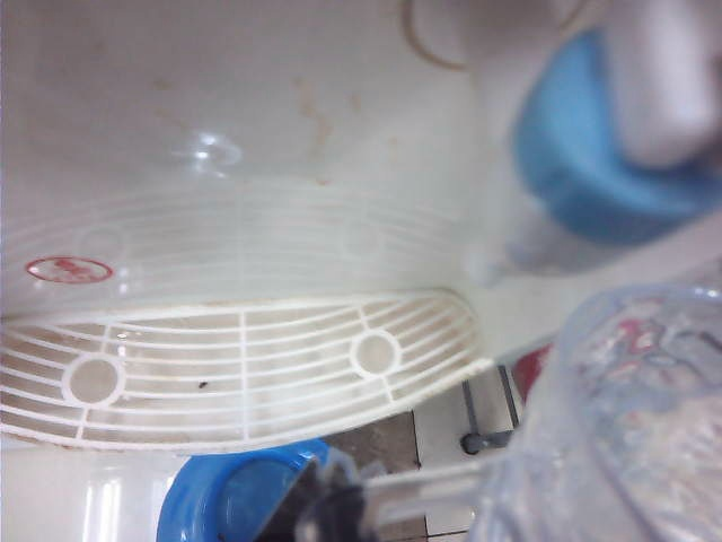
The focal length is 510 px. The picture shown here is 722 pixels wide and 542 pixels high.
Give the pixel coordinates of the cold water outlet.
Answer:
(605,151)

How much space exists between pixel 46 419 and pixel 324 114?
186 mm

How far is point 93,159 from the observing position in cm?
12.2

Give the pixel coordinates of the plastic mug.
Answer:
(625, 417)

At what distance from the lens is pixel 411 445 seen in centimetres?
76.1

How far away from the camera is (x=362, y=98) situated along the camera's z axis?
0.11m

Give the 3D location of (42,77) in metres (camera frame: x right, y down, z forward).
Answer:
(-0.061, -0.036, 0.095)

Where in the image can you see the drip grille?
[243,368]

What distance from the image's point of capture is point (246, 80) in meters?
0.10

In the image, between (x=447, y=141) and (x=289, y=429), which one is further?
(x=289, y=429)

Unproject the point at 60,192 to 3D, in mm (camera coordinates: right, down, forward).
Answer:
(-80, -21, 134)

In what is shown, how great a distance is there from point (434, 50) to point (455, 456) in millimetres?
746

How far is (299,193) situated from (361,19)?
0.211 ft

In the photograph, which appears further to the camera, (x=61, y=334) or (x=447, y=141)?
(x=61, y=334)

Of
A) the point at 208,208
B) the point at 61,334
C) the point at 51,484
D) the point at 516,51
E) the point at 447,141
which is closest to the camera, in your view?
the point at 516,51

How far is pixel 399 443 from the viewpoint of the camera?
2.493ft

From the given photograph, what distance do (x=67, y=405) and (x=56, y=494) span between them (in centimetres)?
58.9

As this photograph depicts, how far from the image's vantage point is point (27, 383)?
8.53 inches

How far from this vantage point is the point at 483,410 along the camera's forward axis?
2.567 ft

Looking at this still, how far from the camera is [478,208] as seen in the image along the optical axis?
170 mm
